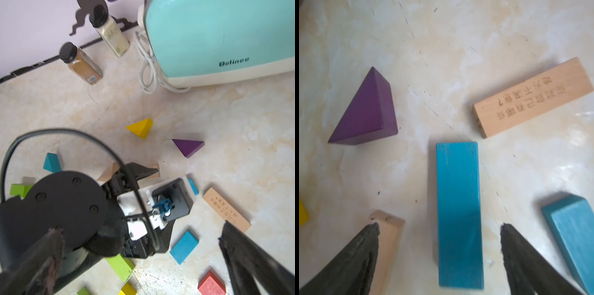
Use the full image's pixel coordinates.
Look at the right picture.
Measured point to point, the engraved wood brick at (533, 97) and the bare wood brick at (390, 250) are 13.4 centimetres apart.
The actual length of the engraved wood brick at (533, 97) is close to 7.6 centimetres.
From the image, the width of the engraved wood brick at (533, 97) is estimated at 2.4 centimetres.
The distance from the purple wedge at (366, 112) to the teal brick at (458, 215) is 8.6 centimetres.
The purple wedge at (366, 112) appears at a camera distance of 10.6 centimetres.
